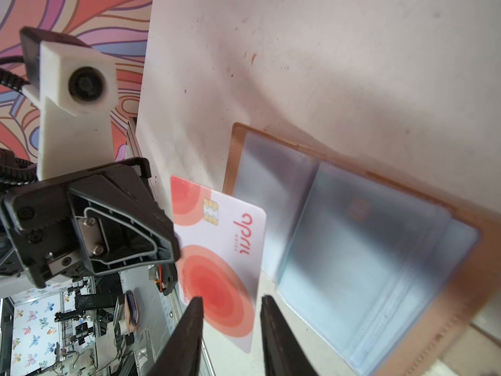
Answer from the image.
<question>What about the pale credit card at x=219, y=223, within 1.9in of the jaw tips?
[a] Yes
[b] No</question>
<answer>a</answer>
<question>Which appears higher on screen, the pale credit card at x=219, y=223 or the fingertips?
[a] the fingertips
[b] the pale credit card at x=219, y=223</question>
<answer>b</answer>
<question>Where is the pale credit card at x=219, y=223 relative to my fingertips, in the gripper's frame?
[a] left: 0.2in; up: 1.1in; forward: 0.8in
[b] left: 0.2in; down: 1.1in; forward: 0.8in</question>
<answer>a</answer>
